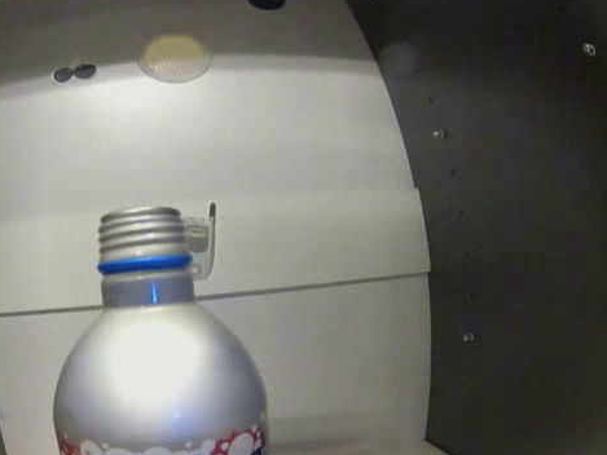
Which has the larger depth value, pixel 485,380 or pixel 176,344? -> pixel 485,380
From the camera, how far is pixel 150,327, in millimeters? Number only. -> 98
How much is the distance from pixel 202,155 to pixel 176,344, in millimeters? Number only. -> 236
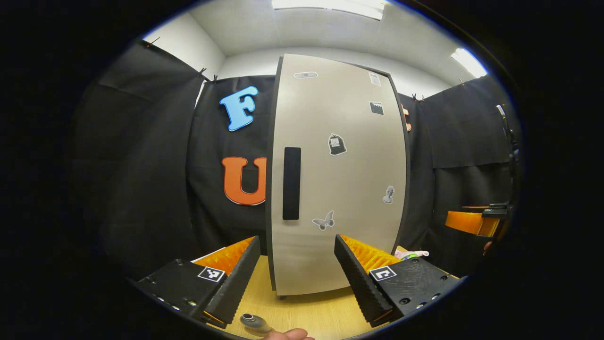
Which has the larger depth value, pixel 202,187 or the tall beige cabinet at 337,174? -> pixel 202,187
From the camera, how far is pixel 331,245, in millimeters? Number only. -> 171
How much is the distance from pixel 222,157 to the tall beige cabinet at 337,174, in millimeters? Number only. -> 346
